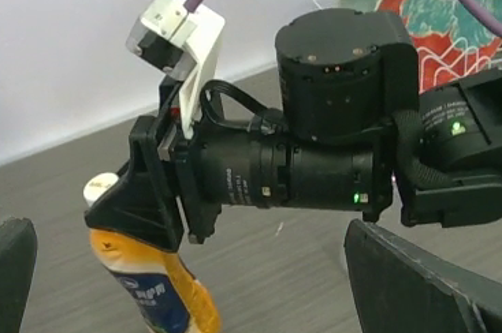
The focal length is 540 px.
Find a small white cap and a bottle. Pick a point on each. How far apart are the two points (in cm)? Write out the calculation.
Small white cap: pixel (93, 190), depth ≈ 40.4 cm
Bottle: pixel (178, 310), depth ≈ 47.5 cm
Gap in the image plane ≈ 12.6 cm
Depth gap = 47.5 − 40.4 = 7.1 cm
Total distance = √(gap in the image plane² + depth gap²) = √(12.6² + 7.1²) = 14.5 cm
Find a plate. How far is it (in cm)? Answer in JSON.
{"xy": [454, 47], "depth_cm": 78.0}
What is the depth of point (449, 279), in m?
0.095
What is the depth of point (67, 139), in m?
0.879
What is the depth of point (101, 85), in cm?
87.9
